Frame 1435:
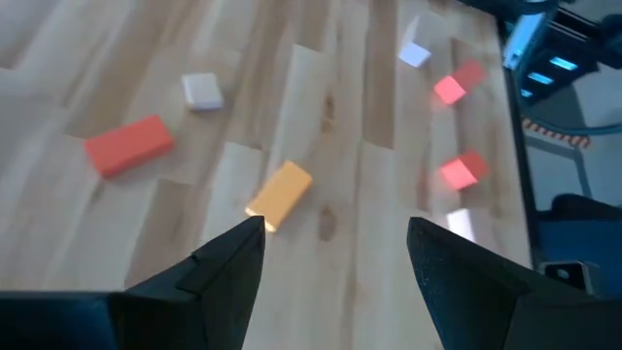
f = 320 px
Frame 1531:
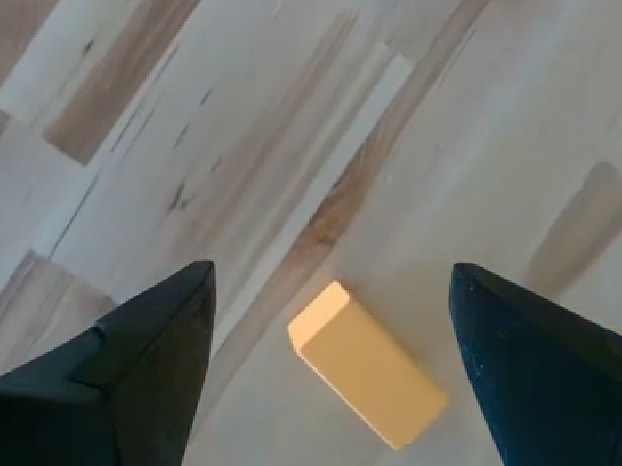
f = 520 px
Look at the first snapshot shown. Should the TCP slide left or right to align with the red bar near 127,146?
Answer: Left.
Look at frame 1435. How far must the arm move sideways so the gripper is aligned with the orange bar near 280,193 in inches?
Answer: My estimate is 1.6 in left.
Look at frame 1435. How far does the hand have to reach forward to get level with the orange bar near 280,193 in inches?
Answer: About 6.2 in along the axis.
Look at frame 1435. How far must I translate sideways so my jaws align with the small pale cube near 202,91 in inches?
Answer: 4.4 in left.
